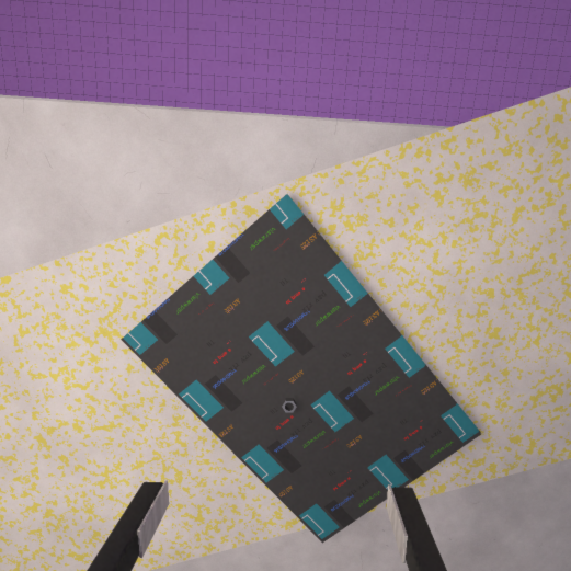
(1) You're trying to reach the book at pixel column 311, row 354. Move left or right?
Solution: right
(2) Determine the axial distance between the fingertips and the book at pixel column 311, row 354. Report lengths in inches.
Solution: 4.7
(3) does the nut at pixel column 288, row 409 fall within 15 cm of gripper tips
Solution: yes
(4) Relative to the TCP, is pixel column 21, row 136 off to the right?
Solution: no
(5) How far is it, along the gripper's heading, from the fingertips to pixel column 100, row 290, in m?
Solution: 0.127
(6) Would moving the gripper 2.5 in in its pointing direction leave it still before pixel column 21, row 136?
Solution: yes
